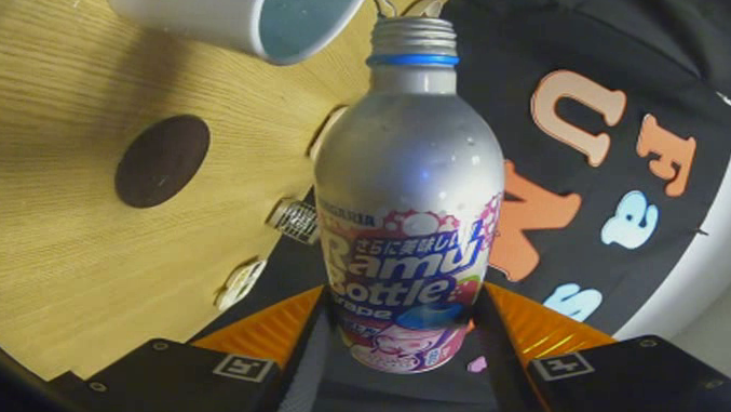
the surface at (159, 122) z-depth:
0.20m.
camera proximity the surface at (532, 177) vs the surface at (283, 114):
The surface at (283, 114).
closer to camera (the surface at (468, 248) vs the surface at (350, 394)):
The surface at (468, 248).
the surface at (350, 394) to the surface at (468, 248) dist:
1.02m.
